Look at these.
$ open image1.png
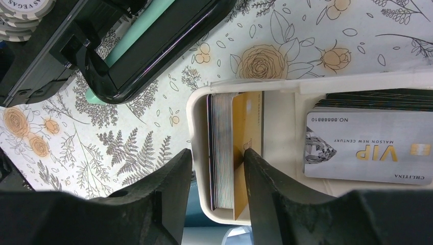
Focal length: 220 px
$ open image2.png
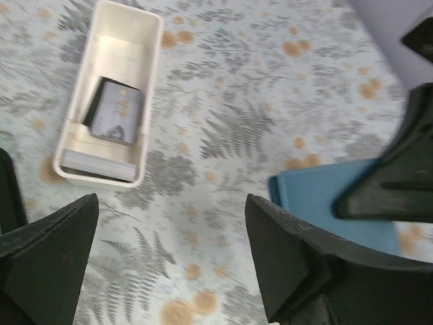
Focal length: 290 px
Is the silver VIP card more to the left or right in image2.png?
Left.

